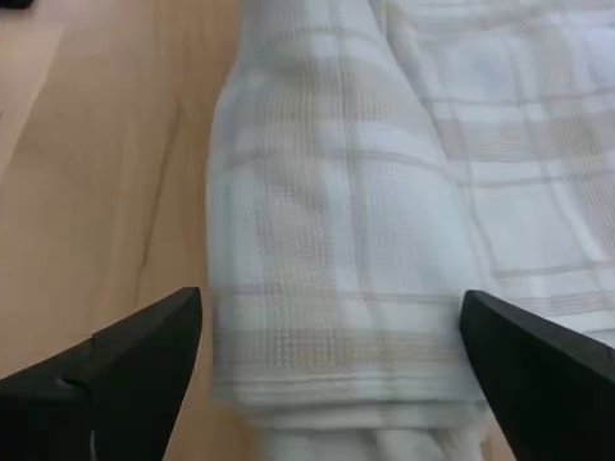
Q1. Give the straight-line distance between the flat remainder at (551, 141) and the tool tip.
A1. About 0.138 m.

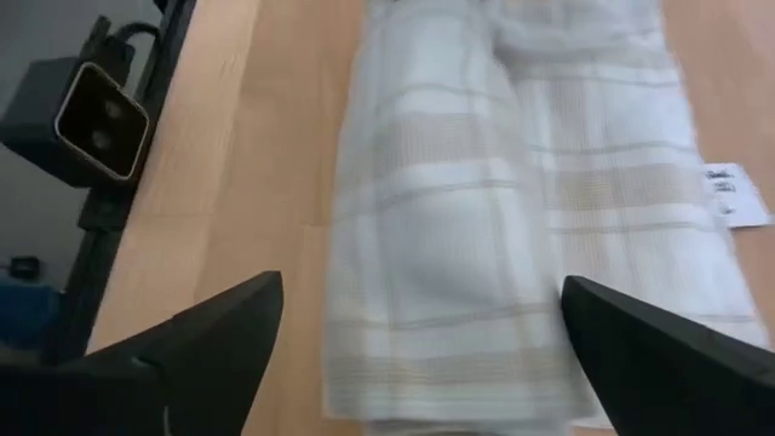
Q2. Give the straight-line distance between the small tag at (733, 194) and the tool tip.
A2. About 0.176 m.

